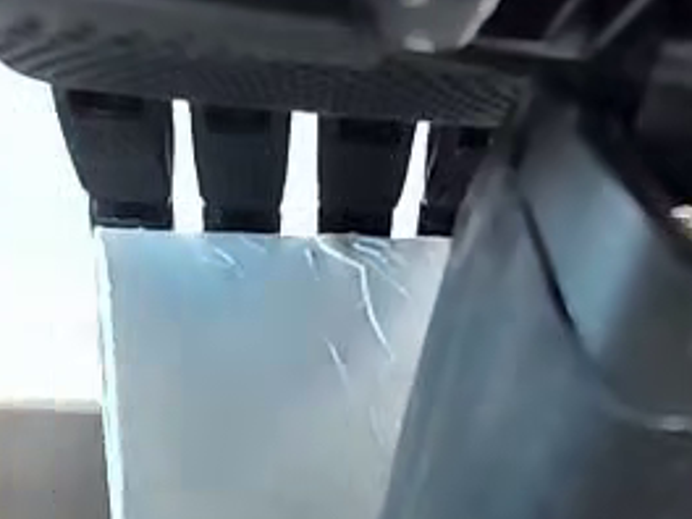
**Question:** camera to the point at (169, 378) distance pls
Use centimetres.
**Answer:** Maybe 10.1 centimetres.

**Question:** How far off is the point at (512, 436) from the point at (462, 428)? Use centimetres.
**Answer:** 0.6 centimetres

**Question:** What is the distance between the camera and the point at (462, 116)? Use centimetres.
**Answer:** 8.2 centimetres, roughly.

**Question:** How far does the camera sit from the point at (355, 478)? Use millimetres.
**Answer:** 101 millimetres or so.

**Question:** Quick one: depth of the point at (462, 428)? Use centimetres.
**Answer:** About 6.5 centimetres from the camera.

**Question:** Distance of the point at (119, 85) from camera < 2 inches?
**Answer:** nope

